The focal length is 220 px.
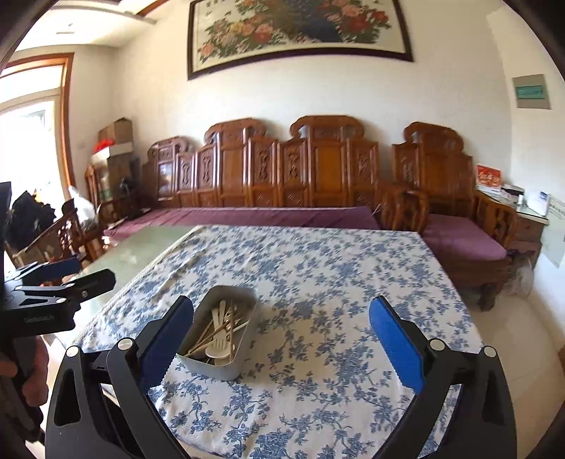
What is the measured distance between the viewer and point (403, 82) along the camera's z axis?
107.0 centimetres

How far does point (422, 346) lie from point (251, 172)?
5.191 feet

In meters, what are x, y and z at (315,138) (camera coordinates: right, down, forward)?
(0.236, -0.683, 1.373)

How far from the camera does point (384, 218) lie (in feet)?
3.581

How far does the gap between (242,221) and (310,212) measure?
1.416 feet

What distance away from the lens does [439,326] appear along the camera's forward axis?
0.358 metres

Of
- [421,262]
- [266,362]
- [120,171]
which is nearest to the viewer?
[266,362]

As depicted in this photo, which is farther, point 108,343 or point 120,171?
point 120,171

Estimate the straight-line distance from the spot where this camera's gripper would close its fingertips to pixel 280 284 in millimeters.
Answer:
443

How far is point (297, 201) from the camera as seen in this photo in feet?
4.899

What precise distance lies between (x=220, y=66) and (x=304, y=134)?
36.57 inches

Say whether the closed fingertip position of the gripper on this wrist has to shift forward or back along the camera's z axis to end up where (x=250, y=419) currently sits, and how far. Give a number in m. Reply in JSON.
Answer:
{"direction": "forward", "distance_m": 0.115}

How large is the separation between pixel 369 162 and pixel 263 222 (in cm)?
81.5

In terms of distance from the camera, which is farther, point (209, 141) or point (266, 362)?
point (209, 141)

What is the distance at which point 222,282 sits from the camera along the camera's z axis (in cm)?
58.1

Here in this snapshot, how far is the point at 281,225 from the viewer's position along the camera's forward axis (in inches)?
47.96

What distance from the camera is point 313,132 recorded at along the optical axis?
4.473 ft

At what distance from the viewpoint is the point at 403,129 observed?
1.214m

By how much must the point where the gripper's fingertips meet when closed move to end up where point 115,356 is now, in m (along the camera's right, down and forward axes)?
(-0.064, 0.008, -0.074)

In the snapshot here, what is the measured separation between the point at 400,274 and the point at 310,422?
46.3 cm

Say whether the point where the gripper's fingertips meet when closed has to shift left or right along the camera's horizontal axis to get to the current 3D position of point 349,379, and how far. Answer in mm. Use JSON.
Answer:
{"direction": "right", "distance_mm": 115}

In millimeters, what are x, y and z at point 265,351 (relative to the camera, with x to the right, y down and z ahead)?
(-29, 214, 372)

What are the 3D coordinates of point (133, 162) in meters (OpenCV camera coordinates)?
(-1.536, -0.794, 1.787)

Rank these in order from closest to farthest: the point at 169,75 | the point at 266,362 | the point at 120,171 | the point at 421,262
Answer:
the point at 266,362 < the point at 421,262 < the point at 169,75 < the point at 120,171

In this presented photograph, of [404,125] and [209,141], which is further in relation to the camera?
[209,141]

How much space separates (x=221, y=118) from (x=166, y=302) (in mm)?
1512

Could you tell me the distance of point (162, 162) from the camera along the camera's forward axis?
5.633ft
